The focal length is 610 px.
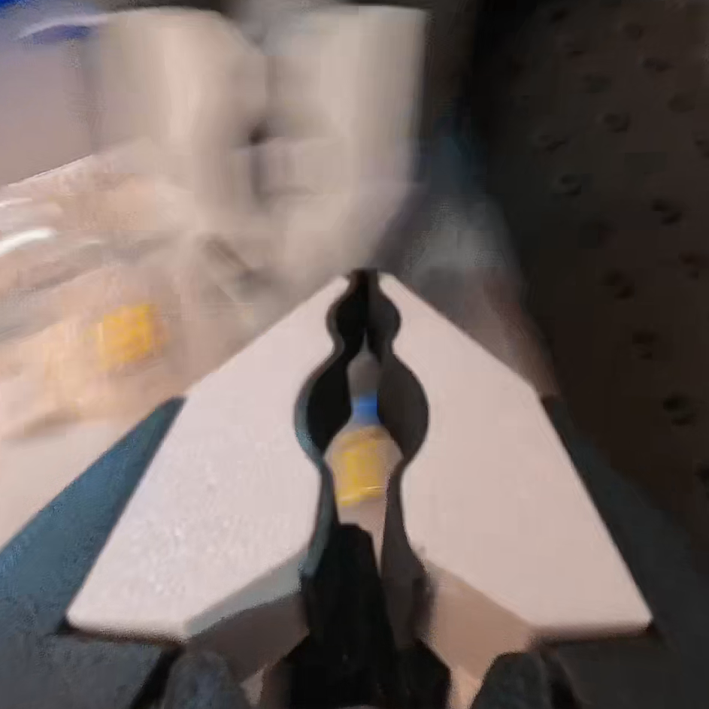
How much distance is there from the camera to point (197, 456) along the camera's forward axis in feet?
0.278

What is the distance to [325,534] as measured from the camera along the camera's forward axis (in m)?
0.074

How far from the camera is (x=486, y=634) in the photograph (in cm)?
6.6

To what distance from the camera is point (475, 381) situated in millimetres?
98

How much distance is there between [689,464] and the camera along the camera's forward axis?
168mm

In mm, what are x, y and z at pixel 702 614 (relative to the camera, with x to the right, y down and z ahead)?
(37, 28, 64)

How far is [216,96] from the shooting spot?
0.485ft

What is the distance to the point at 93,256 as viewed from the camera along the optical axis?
277 millimetres

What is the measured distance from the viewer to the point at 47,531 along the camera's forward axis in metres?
0.075

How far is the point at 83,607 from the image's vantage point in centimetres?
6.6

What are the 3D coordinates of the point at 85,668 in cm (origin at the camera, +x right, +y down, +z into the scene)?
(-2.6, 3.1, 6.1)

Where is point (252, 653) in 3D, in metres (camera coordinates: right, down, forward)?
(-0.012, 0.034, 0.071)
